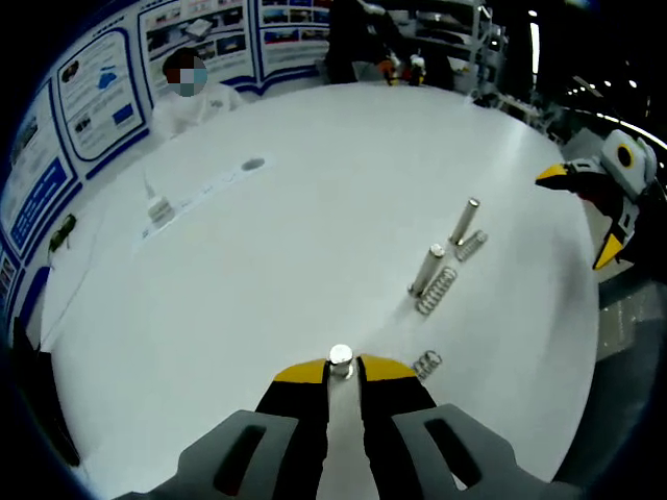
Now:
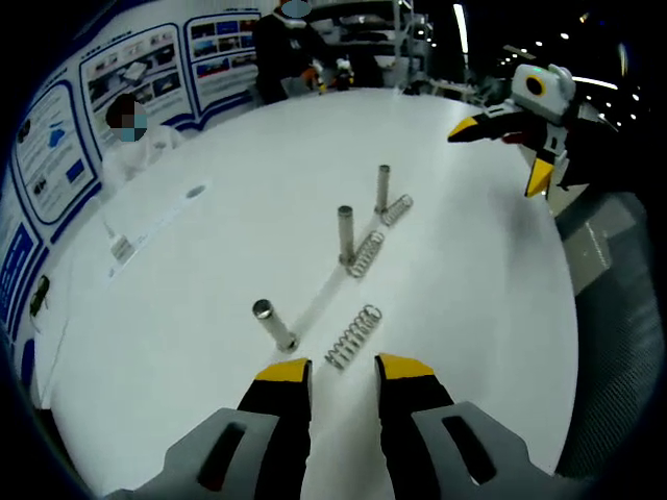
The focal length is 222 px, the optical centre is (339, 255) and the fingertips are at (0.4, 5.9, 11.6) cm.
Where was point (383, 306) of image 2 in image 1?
[443, 353]
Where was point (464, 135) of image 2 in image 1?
[550, 182]
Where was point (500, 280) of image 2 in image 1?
[543, 342]
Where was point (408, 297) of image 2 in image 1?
[466, 346]
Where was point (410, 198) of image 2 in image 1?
[484, 235]
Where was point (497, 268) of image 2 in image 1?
[544, 329]
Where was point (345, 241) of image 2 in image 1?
[424, 276]
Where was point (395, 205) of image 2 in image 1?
[470, 240]
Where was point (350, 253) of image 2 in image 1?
[422, 287]
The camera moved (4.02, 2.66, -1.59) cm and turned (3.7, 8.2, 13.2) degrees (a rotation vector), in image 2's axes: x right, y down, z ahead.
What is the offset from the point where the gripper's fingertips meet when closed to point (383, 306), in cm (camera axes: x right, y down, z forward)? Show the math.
Same point in image 1: (443, 353)
Lens distortion: too large to triangulate
Depth ≈ 17.2 cm
Right of the camera ≈ 3.5 cm
Down from the camera ≈ 4.1 cm
From the fingertips = (right, down, depth) - fingertips = (3.5, 4.1, 17.2) - (0.4, 5.9, 11.6) = (3.1, -1.8, 5.6) cm
Between the fingers? no
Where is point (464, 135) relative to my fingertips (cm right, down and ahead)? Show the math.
Same point in image 1: (550, 182)
Lens distortion: too large to triangulate
Depth ≈ 20.5 cm
Right of the camera ≈ 14.9 cm
Down from the camera ≈ -14.2 cm
From the fingertips = (right, down, depth) - fingertips = (14.9, -14.2, 20.5) - (0.4, 5.9, 11.6) = (14.5, -20.1, 8.9) cm
Between the fingers? no
